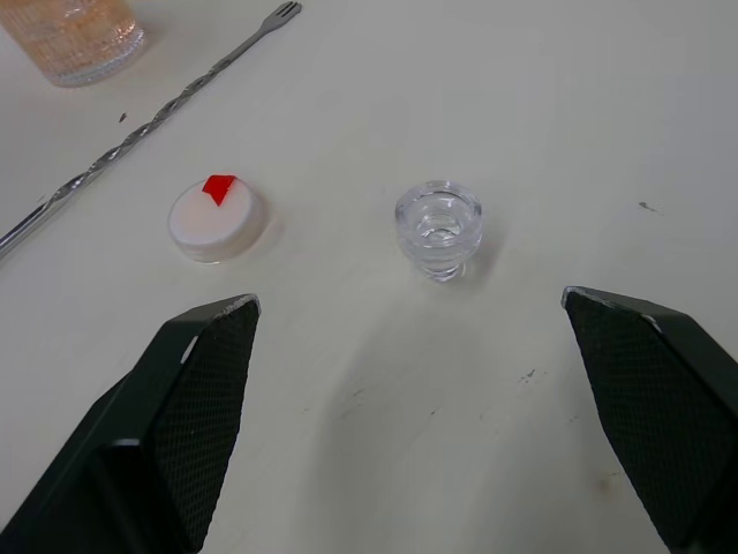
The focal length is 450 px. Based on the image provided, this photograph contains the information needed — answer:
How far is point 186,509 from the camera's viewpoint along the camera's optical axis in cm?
6.3

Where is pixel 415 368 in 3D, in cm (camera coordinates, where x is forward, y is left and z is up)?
(14.4, -1.5, -3.1)

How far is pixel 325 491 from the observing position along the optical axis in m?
0.126

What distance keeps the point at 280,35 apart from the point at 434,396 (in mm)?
234

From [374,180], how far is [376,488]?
11.9cm

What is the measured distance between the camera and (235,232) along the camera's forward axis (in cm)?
17.6

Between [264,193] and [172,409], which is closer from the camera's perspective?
[172,409]

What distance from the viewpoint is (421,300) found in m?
0.157

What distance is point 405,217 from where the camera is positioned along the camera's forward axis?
15.5cm

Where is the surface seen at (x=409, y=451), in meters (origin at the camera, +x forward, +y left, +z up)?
(0.130, -0.012, -0.052)

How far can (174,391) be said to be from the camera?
0.061 metres

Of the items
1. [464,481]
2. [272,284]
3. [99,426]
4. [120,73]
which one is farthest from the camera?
[120,73]

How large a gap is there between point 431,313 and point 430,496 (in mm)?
57

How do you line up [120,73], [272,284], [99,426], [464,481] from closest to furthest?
[99,426]
[464,481]
[272,284]
[120,73]

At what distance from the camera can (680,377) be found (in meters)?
0.064

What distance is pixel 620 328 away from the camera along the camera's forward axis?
79 millimetres

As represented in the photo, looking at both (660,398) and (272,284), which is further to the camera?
(272,284)

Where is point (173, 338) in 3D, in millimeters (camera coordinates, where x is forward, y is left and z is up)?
(69, 30, -10)

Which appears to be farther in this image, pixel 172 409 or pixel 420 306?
pixel 420 306

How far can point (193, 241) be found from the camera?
179 millimetres

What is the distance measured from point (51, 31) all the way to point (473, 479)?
1.014 feet

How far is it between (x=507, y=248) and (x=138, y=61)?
0.263 meters

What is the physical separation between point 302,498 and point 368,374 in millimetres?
41
